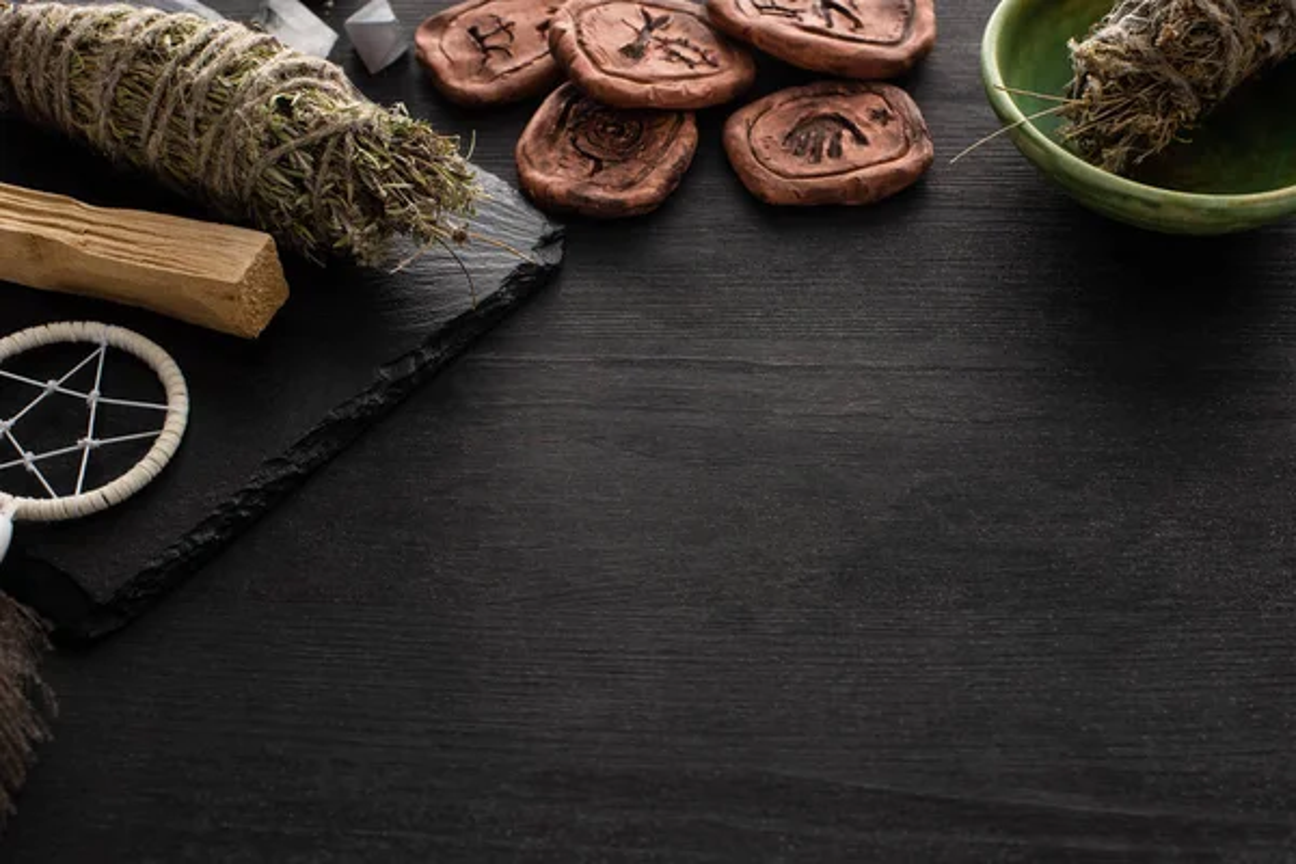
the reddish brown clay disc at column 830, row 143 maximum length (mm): 54
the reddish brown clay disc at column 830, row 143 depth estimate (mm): 584
